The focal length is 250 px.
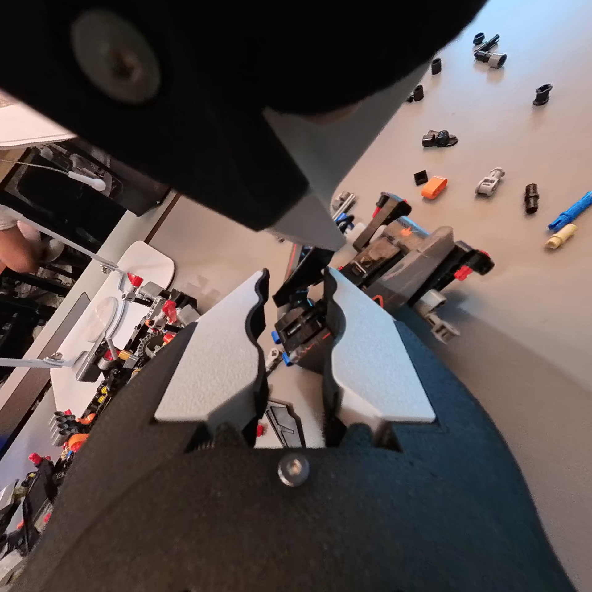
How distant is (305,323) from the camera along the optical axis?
13.3 centimetres

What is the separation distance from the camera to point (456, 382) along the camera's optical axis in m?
0.070

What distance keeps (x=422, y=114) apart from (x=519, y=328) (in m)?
0.180

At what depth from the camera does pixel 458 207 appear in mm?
155

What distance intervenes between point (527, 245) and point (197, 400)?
0.168m

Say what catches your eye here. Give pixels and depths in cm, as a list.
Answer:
- thin black panel (304,272): 12.7 cm

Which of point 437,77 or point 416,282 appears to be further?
point 437,77

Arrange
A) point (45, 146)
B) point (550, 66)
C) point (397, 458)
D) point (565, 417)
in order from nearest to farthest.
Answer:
point (397, 458)
point (565, 417)
point (550, 66)
point (45, 146)

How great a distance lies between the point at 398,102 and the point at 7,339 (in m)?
2.464

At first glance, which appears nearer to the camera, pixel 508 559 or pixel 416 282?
pixel 508 559

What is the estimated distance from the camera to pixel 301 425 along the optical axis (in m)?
0.151

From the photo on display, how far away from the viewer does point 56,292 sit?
1.527m

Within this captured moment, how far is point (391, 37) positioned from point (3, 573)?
30.8cm

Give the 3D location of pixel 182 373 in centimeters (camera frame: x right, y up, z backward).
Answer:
(-3.3, -2.3, -7.3)

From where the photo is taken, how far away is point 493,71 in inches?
7.13

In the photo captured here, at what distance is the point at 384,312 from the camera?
0.097 m

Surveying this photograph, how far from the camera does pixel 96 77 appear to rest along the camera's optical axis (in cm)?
2.5

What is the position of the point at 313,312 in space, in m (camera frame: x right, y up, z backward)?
(0.010, -0.009, -0.134)
